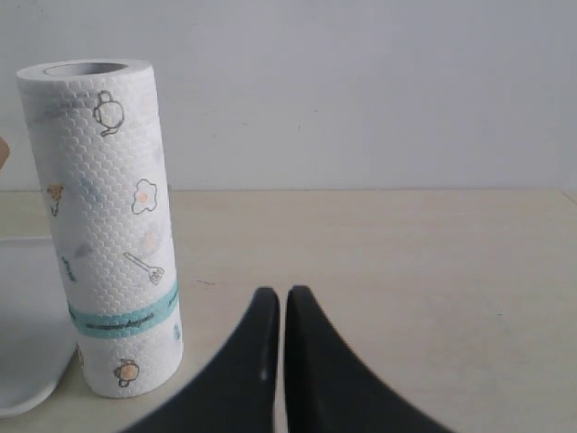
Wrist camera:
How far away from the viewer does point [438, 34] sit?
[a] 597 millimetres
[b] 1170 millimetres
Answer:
a
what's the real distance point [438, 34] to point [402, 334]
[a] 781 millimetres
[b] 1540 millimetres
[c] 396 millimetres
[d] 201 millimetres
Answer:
c
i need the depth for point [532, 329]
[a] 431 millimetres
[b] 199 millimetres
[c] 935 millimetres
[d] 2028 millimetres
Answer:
a
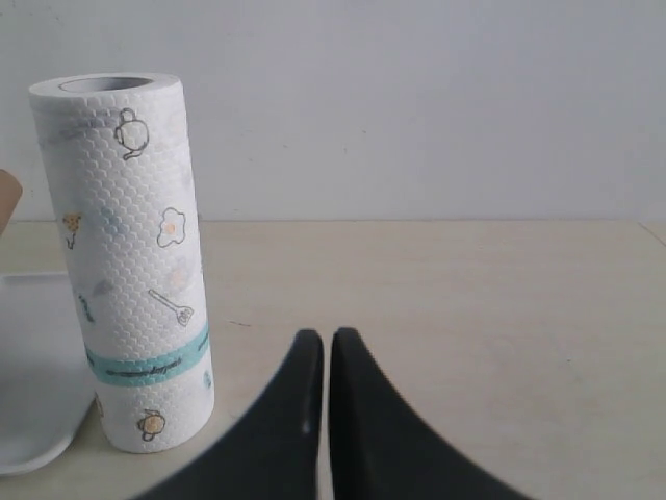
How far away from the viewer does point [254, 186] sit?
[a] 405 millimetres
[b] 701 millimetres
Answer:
b
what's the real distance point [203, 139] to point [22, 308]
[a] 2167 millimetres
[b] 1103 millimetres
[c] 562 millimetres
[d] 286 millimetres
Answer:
d
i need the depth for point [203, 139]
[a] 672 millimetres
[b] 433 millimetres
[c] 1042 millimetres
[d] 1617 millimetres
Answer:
a
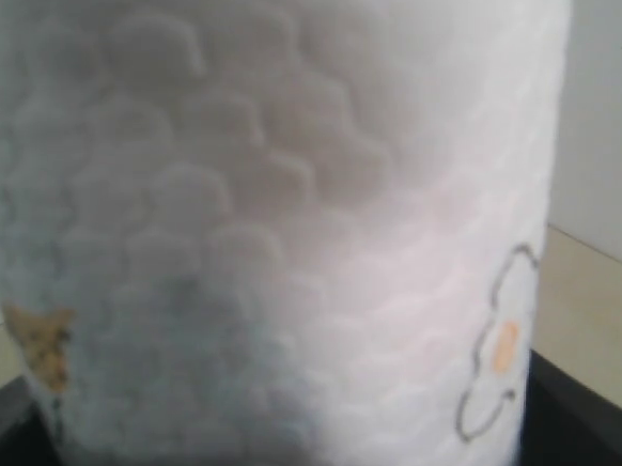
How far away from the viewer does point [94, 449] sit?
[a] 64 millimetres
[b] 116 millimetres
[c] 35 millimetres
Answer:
a
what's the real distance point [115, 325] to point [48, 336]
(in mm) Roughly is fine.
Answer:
9 millimetres
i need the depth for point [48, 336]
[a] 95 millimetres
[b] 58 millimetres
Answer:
b
